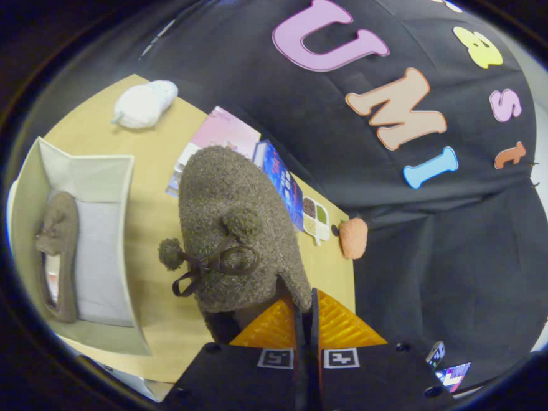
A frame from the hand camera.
what depth is the spot at pixel 476,206 at
Answer in centimetres. Number only.

76.7

Which is closer to the camera if you compare the tabletop @ 157,190 and the pink booklet @ 222,135?

tabletop

Check whether the distance from the camera to the spot at pixel 337,274 exceeds 30cm.

Yes.

Is the spot at pixel 406,263 nearer to the camera than the spot at pixel 295,124, or the other way round?

spot at pixel 295,124

Estimate the camera's range to the small divided tray @ 315,218. Answer in centimetres. Number only.

72.8

What's the camera depth reading for the spot at pixel 449,228 in centimetres? Number only.

85.1

depth of the spot at pixel 311,122
Answer in centimetres. Number only.

71.3

The spot at pixel 212,139: more than 100cm from the lens or not?

No.

